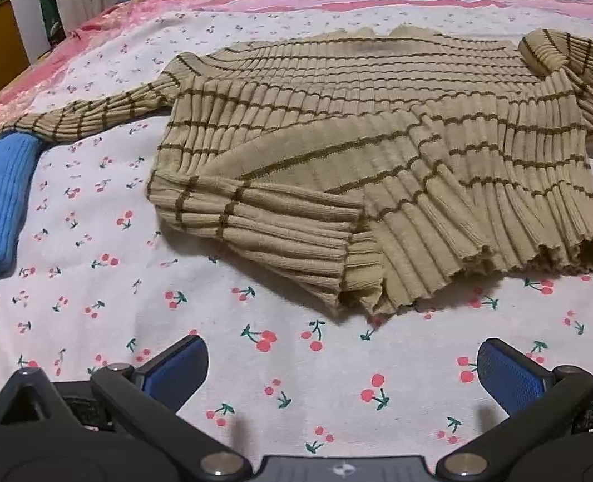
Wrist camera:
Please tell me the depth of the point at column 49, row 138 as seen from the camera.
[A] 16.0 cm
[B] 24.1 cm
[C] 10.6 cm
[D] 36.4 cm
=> D
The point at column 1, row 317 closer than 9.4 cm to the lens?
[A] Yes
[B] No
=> B
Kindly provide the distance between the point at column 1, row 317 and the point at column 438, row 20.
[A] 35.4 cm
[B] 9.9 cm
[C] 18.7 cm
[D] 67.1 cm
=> D
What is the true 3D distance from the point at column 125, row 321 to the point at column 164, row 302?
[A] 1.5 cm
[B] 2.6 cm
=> B
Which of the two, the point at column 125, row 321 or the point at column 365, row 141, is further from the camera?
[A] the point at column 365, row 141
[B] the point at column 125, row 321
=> A
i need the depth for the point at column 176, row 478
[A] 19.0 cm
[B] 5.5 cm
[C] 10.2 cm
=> B
